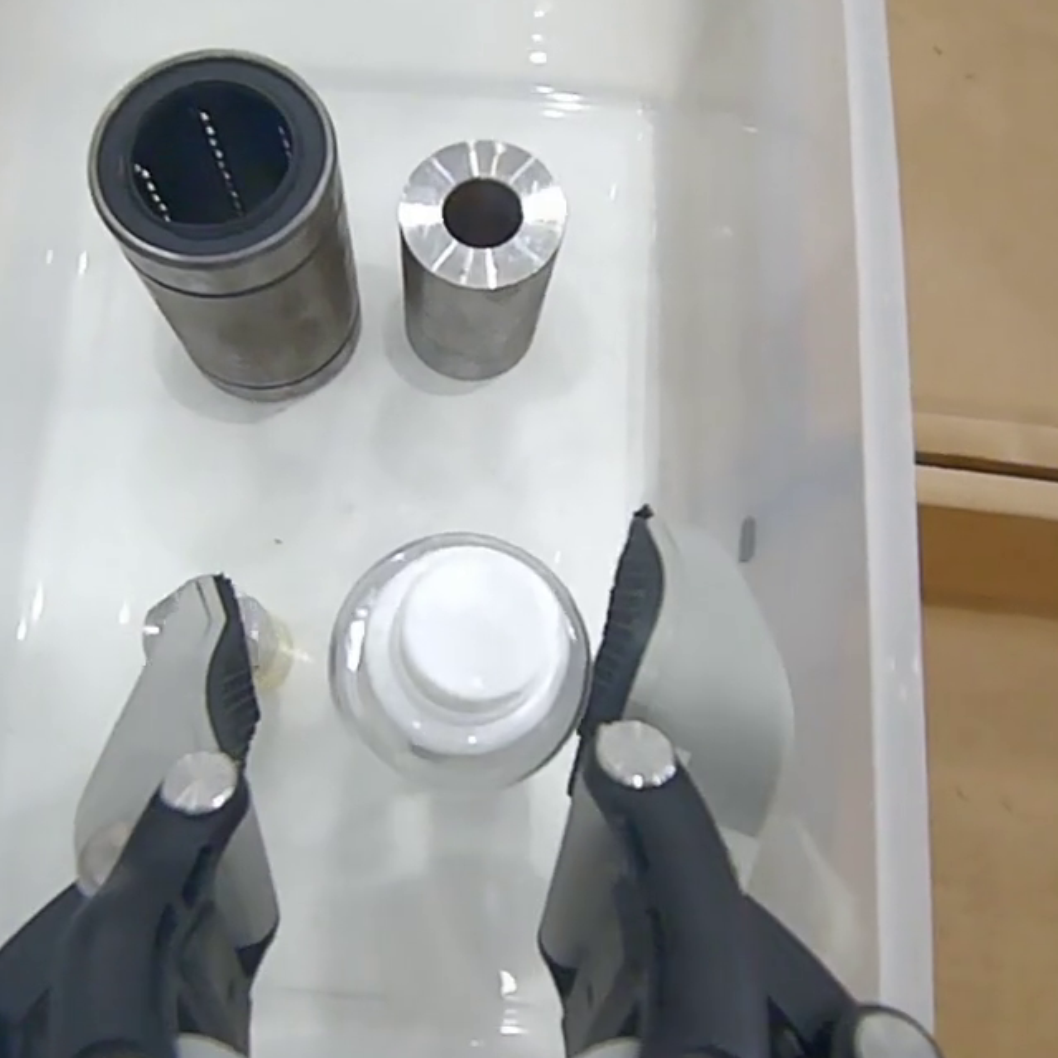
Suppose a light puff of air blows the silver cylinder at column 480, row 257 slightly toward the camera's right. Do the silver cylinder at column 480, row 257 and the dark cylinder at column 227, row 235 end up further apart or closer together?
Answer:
further apart
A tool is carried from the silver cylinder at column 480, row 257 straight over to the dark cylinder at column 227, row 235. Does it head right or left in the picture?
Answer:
left
